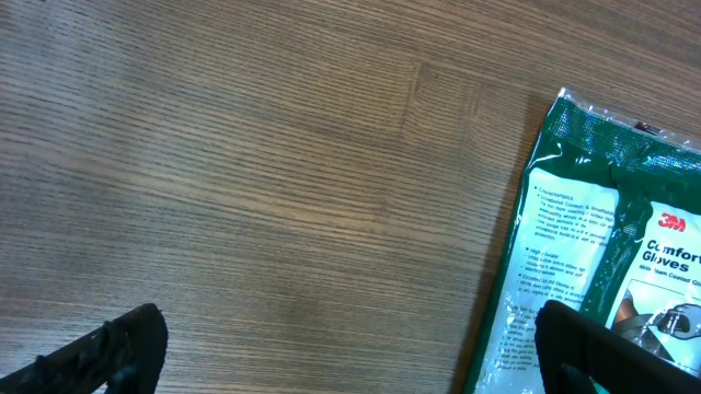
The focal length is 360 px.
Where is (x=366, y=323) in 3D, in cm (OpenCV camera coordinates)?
(0.8, 6.8, 19.2)

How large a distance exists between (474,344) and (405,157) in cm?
11.7

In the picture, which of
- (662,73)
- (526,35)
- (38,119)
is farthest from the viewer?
(662,73)

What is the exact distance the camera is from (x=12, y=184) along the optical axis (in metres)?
0.155

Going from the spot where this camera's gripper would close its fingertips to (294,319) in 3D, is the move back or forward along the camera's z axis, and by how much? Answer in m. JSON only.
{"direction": "forward", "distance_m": 0.089}

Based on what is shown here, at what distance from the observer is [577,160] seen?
0.202 meters

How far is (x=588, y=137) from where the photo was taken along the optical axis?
0.669 ft

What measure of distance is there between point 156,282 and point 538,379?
212mm

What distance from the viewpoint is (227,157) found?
0.172 meters

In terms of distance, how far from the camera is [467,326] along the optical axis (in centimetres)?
20.5

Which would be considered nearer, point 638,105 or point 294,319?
point 294,319

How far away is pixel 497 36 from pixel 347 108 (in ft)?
0.311

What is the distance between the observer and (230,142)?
0.172 metres

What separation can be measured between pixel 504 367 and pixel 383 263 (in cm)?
9.0

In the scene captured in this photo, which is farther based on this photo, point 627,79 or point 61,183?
point 627,79

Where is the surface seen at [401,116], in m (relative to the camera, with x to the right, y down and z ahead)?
(0.026, -0.043, 0.188)

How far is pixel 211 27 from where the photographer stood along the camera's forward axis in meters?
0.166

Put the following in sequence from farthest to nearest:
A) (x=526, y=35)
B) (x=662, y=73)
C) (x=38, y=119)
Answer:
(x=662, y=73)
(x=526, y=35)
(x=38, y=119)

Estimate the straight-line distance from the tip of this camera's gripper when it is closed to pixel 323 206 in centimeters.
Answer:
9.3

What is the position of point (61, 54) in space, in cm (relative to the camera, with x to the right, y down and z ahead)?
(-12.8, -6.3, 15.5)

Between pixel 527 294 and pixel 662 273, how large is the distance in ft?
0.302

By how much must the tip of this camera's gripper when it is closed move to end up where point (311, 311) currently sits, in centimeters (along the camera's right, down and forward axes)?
(-2.0, 2.6, 9.1)

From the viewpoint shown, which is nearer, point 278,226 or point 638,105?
point 278,226

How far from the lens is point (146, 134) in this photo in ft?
0.537

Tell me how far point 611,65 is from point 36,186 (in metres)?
0.311

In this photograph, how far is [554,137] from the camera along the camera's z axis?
0.202 meters

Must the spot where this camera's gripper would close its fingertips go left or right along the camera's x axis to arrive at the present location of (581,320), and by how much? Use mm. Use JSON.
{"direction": "right", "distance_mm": 55}
